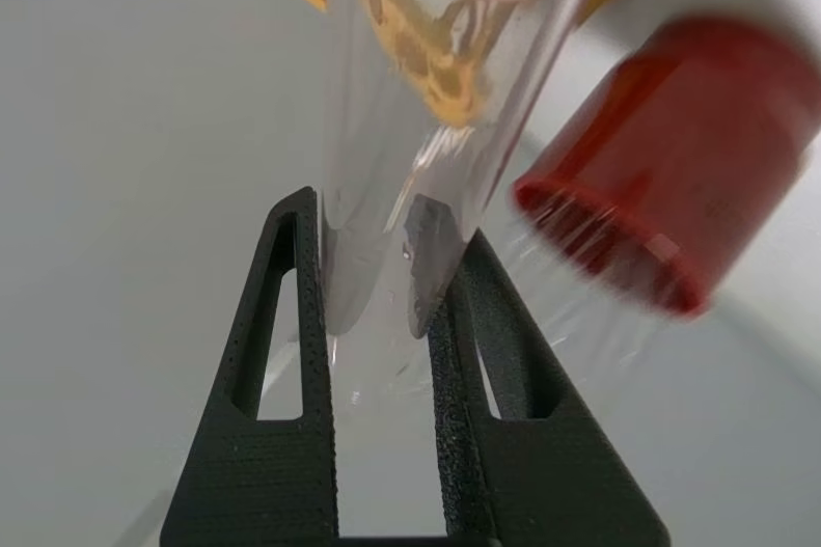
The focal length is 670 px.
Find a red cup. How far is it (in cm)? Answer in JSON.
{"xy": [655, 186], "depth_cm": 21.8}
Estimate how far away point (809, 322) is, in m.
0.388
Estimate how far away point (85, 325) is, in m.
0.427
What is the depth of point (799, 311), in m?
0.387
